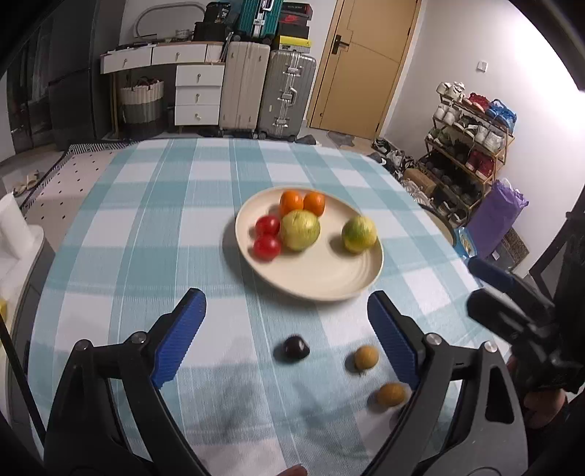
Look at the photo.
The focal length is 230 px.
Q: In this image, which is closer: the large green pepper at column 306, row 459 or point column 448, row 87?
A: Can't see any large green pepper.
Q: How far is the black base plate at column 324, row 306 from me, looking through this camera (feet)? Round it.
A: Not in frame.
